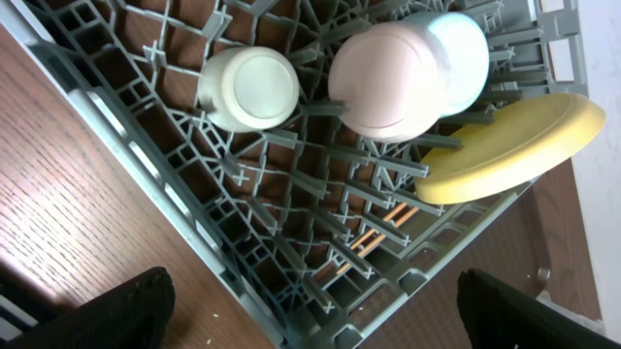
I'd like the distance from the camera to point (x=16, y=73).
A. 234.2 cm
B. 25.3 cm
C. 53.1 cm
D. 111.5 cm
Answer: B
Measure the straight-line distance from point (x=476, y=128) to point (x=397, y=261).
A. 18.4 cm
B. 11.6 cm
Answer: A
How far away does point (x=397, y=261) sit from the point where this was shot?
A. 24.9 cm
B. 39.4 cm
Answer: B
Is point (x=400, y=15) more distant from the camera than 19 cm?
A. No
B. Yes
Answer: B
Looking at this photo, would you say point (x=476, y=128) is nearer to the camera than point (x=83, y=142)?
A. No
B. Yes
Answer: A
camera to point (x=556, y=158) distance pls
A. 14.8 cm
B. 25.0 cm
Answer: B
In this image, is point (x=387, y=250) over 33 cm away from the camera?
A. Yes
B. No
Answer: A
